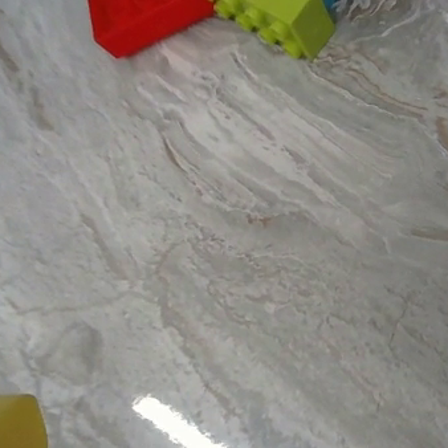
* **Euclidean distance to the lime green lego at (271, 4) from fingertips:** 18.2 cm
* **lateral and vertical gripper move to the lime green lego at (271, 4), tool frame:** 0.9 cm left, then 6.0 cm up
